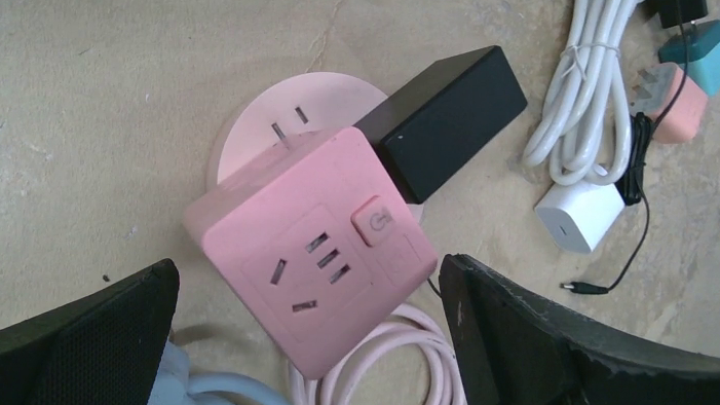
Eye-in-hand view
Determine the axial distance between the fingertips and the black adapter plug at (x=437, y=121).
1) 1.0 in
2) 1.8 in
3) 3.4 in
2
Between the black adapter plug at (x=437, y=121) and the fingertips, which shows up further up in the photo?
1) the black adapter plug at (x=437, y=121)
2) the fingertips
1
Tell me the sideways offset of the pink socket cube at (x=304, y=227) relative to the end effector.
Left: 0.1 in
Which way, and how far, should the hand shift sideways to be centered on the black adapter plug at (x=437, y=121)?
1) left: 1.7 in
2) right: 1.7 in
2
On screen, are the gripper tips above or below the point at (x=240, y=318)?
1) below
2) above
2
